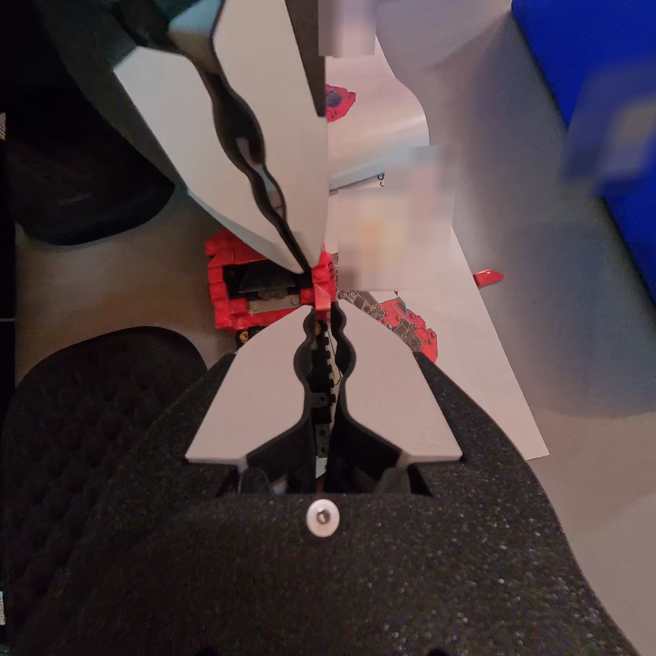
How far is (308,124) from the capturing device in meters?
0.099

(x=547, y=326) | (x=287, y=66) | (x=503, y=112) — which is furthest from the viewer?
(x=503, y=112)

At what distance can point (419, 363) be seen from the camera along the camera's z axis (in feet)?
0.297

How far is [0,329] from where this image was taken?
0.614 ft

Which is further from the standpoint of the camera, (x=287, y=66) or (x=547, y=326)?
(x=547, y=326)

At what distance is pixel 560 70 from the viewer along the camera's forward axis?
164 mm

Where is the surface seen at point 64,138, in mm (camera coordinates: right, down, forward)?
(-190, -136, 198)

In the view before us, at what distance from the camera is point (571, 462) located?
0.463ft

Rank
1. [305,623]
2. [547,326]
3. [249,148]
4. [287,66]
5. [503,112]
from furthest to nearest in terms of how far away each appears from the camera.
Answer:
[503,112] → [547,326] → [249,148] → [287,66] → [305,623]

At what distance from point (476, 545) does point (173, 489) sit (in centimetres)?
5.8

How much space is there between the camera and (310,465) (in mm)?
151

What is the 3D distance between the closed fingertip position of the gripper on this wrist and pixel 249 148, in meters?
0.085

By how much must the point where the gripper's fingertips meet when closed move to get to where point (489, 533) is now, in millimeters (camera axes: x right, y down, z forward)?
(29, 45, -96)

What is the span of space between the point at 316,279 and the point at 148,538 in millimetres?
119

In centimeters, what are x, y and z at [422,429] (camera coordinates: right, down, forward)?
(2.4, 2.6, 6.9)

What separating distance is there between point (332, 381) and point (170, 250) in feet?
0.480

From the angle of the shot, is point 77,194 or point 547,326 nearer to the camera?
point 547,326

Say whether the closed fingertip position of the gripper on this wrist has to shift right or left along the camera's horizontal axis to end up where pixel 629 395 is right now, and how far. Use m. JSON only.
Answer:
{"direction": "right", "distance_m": 0.158}

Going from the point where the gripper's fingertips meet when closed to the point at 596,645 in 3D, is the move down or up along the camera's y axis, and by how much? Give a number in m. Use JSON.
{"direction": "down", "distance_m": 0.055}

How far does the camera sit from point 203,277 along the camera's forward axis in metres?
0.186

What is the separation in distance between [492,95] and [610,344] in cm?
17.3

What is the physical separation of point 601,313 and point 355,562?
18.8cm

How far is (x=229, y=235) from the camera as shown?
0.152 metres

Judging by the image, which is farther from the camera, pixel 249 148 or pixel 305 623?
pixel 249 148

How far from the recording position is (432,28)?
0.199 metres

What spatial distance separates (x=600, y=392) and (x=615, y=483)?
44 mm

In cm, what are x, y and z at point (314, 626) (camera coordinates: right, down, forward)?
(-0.2, 4.2, 3.8)
